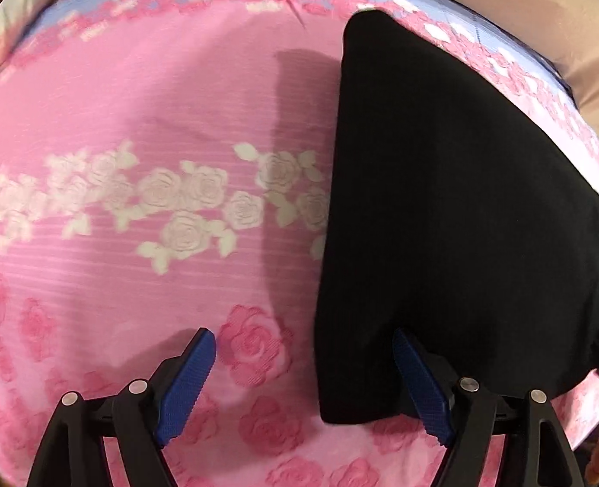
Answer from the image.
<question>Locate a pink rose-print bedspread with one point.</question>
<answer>130,144</answer>
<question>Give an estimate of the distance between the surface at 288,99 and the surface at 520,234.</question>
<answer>About 16.0 cm apart.</answer>
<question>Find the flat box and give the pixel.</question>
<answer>I can't find the flat box in this picture.</answer>
